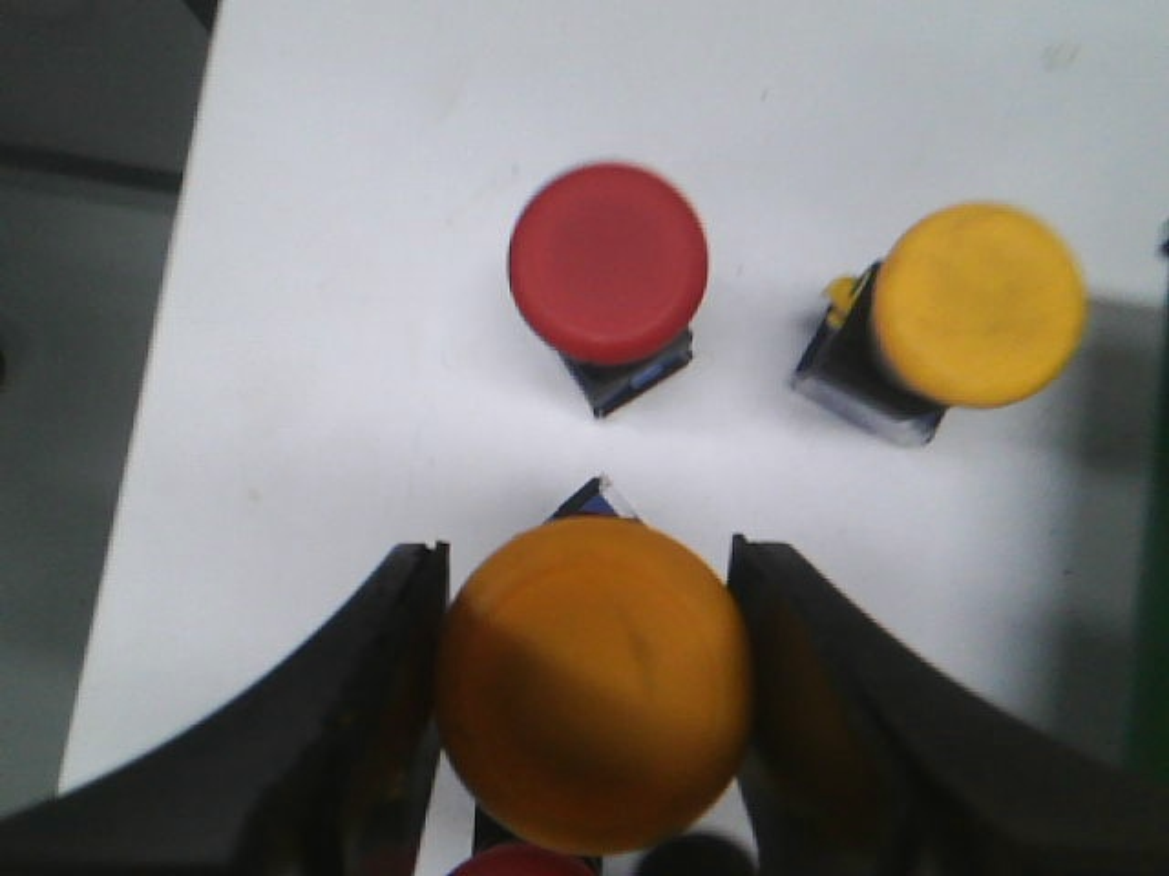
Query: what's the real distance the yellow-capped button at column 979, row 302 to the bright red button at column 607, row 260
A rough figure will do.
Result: 7cm
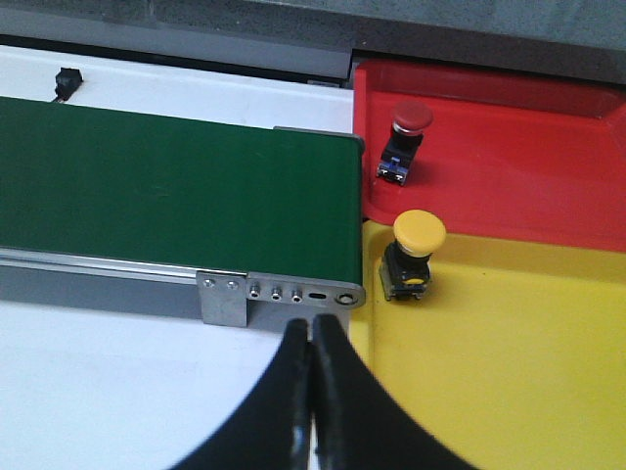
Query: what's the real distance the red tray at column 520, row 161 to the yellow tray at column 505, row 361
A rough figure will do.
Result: 24cm
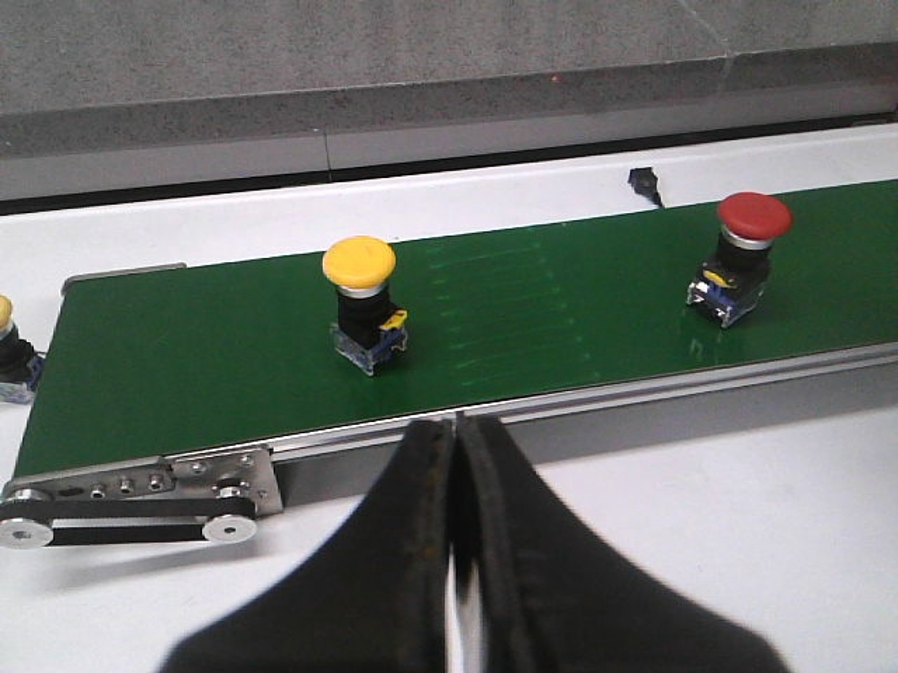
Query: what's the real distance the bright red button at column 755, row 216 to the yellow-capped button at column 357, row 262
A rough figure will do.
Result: 22cm
